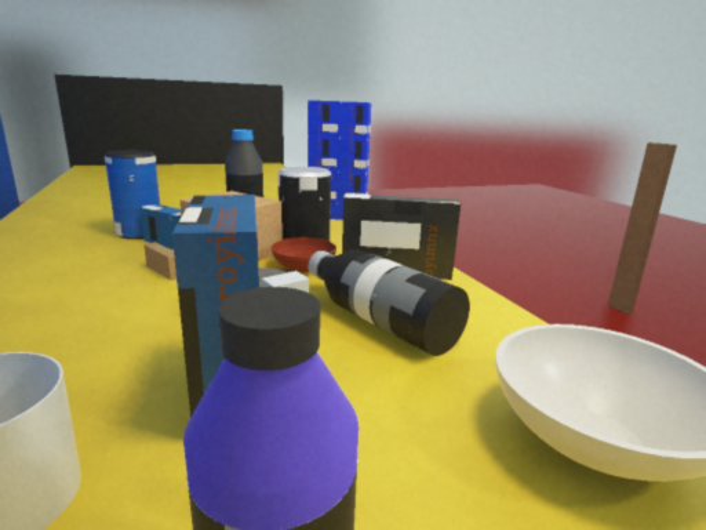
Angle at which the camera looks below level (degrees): 20°
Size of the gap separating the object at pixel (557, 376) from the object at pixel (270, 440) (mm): 123 mm
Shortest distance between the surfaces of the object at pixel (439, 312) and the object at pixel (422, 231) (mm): 45 mm
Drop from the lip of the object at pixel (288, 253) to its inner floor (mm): 20 mm
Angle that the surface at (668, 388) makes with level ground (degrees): 53°
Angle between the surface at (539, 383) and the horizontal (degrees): 40°
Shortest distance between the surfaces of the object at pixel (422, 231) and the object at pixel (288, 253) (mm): 8 mm
